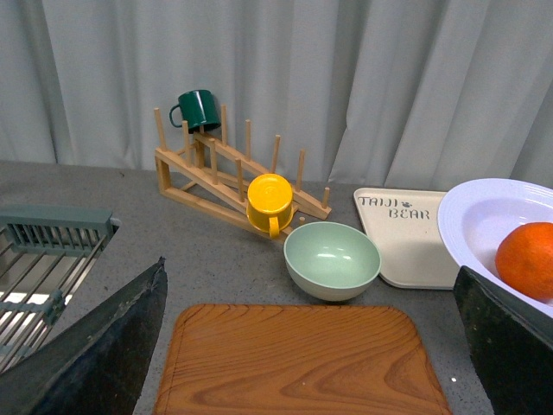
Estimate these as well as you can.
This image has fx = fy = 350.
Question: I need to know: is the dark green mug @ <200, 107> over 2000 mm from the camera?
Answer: no

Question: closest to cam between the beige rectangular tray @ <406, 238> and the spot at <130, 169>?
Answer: The beige rectangular tray @ <406, 238> is closest.

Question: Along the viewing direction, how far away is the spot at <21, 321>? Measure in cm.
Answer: Maybe 46.5 cm.

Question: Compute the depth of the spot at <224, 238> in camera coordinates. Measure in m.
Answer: Its depth is about 0.587 m.

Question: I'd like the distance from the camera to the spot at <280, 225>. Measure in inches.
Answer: Estimated at 21.2 in.

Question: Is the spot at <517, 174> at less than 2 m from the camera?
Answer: yes

